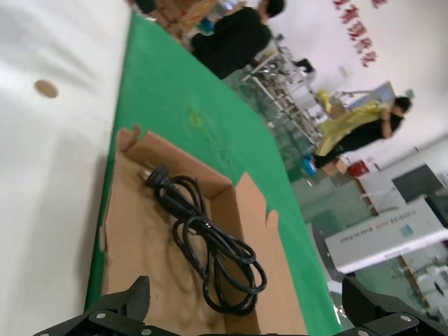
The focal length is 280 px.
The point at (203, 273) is 23 millimetres above the table.
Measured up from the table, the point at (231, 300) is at 26 millimetres.
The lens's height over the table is 268 millimetres.
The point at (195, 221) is 46 millimetres above the table.
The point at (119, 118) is 0 millimetres above the table.
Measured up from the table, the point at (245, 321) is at 35 millimetres.
